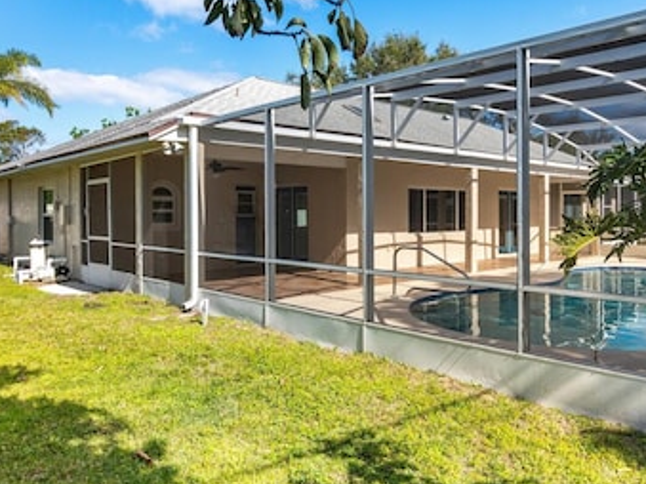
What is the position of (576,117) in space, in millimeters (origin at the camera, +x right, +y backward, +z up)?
(5488, -11336, 2692)

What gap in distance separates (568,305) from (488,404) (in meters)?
6.75

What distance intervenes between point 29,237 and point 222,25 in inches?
710

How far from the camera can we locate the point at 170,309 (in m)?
10.2

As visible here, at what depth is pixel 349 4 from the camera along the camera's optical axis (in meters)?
1.77

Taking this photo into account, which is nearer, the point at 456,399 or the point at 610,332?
the point at 456,399

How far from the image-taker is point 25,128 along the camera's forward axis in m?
44.6

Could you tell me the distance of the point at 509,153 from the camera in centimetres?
1389

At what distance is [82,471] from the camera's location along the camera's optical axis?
4270 millimetres

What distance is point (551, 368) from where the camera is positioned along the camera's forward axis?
509 centimetres

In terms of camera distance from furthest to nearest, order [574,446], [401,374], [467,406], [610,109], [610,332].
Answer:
1. [610,109]
2. [610,332]
3. [401,374]
4. [467,406]
5. [574,446]

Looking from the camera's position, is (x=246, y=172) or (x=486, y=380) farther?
(x=246, y=172)

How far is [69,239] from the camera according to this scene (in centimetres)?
1527

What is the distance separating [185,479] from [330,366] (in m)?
2.66

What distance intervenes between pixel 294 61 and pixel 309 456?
3.32 m

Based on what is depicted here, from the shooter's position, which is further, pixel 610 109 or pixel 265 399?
pixel 610 109

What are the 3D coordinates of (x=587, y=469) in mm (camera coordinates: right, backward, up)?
(1900, -3895, -1620)

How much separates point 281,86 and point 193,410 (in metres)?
11.0

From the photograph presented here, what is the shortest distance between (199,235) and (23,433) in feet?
17.5

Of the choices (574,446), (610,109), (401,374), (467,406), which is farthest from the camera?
(610,109)

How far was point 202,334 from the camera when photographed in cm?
824

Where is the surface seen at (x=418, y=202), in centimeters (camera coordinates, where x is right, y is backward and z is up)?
(250, -1417, 102)

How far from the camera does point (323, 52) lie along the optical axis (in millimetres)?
1657
